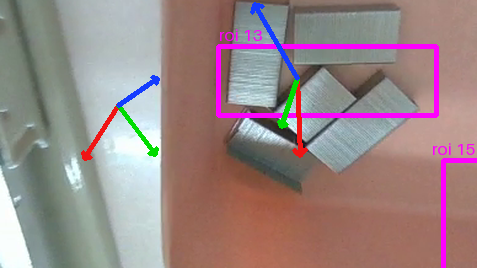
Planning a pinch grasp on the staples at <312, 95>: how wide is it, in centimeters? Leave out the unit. 1.7
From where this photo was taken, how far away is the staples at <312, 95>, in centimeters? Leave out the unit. 11.8
